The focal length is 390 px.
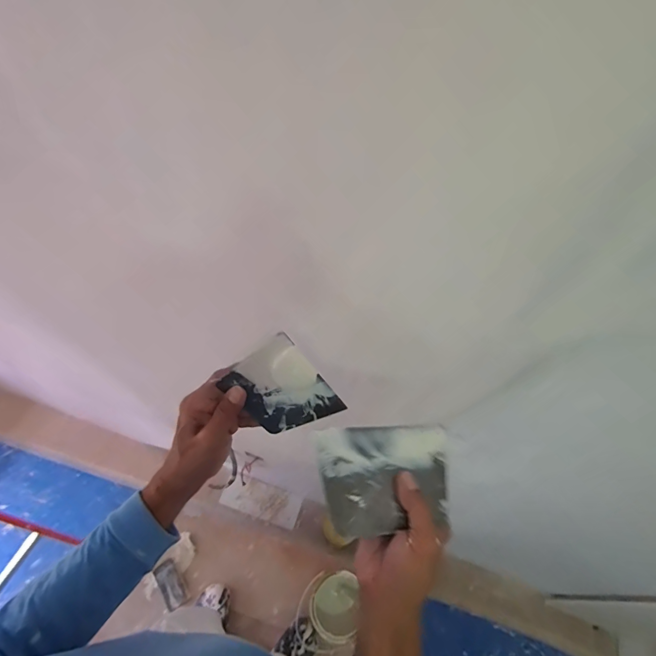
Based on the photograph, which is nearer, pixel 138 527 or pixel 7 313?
pixel 138 527

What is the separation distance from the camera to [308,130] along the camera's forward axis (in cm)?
52.4

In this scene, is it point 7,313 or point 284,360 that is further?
point 7,313

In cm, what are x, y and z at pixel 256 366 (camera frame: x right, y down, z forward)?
(-7.5, 4.0, 41.6)

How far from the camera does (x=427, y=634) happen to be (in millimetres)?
1850

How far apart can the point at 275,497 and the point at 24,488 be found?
135.8 centimetres

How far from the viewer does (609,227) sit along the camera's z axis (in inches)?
14.35

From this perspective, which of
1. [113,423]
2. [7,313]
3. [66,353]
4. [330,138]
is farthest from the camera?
[113,423]

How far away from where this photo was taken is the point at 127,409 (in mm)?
2111

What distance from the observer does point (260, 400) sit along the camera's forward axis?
44.9 centimetres

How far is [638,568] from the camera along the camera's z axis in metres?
1.378

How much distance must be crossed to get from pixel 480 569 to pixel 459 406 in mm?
1754

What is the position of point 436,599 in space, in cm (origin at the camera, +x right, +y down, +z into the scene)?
(53.5, 133.4, 194.5)

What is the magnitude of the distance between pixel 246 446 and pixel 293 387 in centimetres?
128.1

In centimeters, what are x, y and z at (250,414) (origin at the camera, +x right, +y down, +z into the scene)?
(-9.1, 10.1, 46.1)

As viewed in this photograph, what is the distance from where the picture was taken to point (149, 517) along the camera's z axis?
16.47 inches

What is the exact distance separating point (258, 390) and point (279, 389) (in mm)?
24

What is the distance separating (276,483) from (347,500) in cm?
194.8

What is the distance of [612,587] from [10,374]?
267.9cm

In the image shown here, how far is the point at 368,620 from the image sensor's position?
0.344 m

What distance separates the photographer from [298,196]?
60.3 centimetres

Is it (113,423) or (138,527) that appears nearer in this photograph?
(138,527)

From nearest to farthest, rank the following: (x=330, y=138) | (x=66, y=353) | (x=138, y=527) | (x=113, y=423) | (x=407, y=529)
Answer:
(x=407, y=529) < (x=138, y=527) < (x=330, y=138) < (x=66, y=353) < (x=113, y=423)
